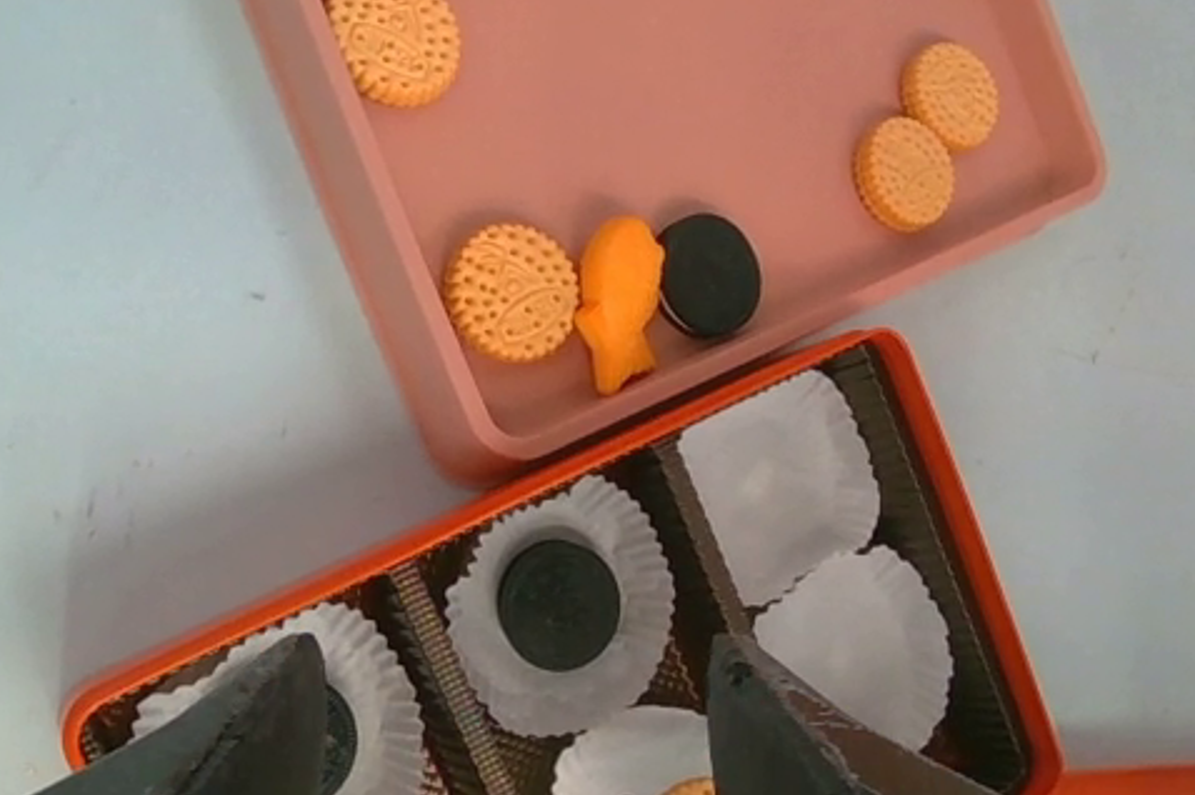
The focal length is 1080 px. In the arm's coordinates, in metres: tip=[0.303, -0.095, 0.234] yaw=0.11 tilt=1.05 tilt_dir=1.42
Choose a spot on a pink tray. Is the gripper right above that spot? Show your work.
Pink tray: at (678, 81)
Spot straight below the gripper: (242, 653)
Gap right in the image ≈ 0.157 m
Gap up in the image ≈ 0.223 m
Image right, in the arm's axes = (cos(yaw), sin(yaw)) = (cos(0.11), sin(0.11)) = (0.994, 0.110)
Image up, in the arm's axes = (-sin(yaw), cos(yaw)) = (-0.110, 0.994)
Move = gap right × image right + gap up × image up = 0.157 × (0.994, 0.110) + 0.223 × (-0.110, 0.994) = (0.132, 0.239) m
New position = tip + move = (0.303, -0.095) + (0.132, 0.239) = (0.435, 0.144) m
Distance to move = √(0.132² + 0.239²) = 0.273 m
Lined up (within 0.02 m)? 0.273 ≥ 0.02, so no
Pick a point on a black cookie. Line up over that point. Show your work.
Black cookie: at (561, 598)
Spot straight below the gripper: (242, 653)
Gap right in the image ≈ 0.110 m
Gap up in the image ≈ 0.020 m
Image right, in the arm's axes = (cos(yaw), sin(yaw)) = (cos(0.11), sin(0.11)) = (0.994, 0.110)
Image up, in the arm's axes = (-sin(yaw), cos(yaw)) = (-0.110, 0.994)
Move = gap right × image right + gap up × image up = 0.110 × (0.994, 0.110) + 0.020 × (-0.110, 0.994) = (0.107, 0.032) m
New position = tip + move = (0.303, -0.095) + (0.107, 0.032) = (0.410, -0.063) m
Distance to move = √(0.107² + 0.032²) = 0.112 m
Already lined up (within 0.02 m)? 0.112 ≥ 0.02, so no
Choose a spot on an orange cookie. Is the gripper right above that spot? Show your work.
Orange cookie: at (898, 163)
Spot straight below the gripper: (242, 653)
Gap right in the image ≈ 0.257 m
Gap up in the image ≈ 0.202 m
Image right, in the arm's axes = (cos(yaw), sin(yaw)) = (cos(0.11), sin(0.11)) = (0.994, 0.110)
Image up, in the arm's axes = (-sin(yaw), cos(yaw)) = (-0.110, 0.994)
Move = gap right × image right + gap up × image up = 0.257 × (0.994, 0.110) + 0.202 × (-0.110, 0.994) = (0.233, 0.229) m
New position = tip + move = (0.303, -0.095) + (0.233, 0.229) = (0.536, 0.134) m
Distance to move = √(0.233² + 0.229²) = 0.327 m
Lined up (within 0.02 m)? 0.327 ≥ 0.02, so no
